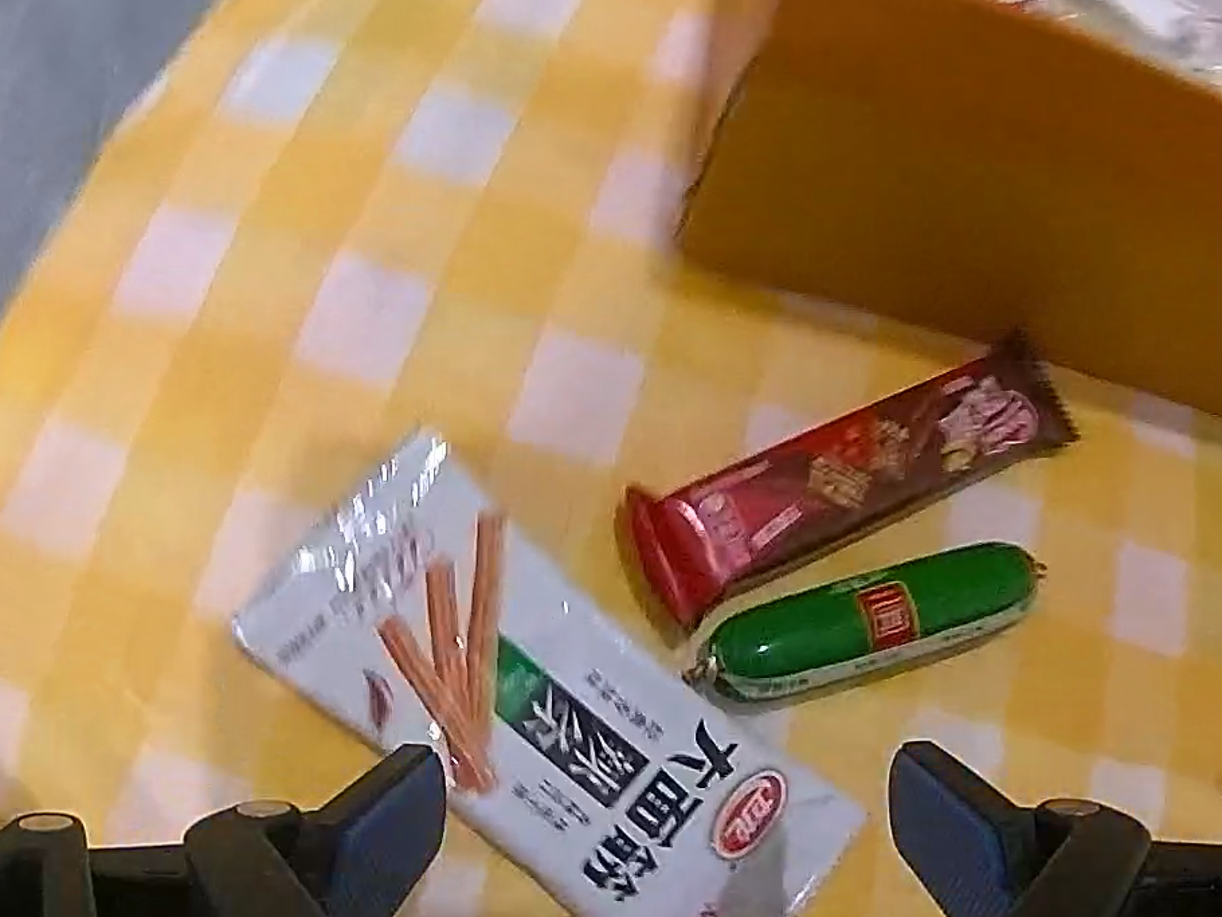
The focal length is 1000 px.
Prompt: Which side of the photo, top or bottom, should a crop start from so that the red-brown bar disappears before the white stick-snack packet at (541,716)?
Response: Top.

Prompt: If the red-brown bar were slid straight toward the white stick-snack packet at (541,716), would it move left or right across the image?
Response: Left.

Prompt: If the white stick-snack packet at (541,716) and the red-brown bar are sorted by x with reverse=False, which ends up last, the red-brown bar or the white stick-snack packet at (541,716)?
Response: The red-brown bar.

Prompt: If x were measured leftward from the right edge, which of the orange box at (1131,246) and the image centre would have the higher x, the centre or the object?
Response: The centre.

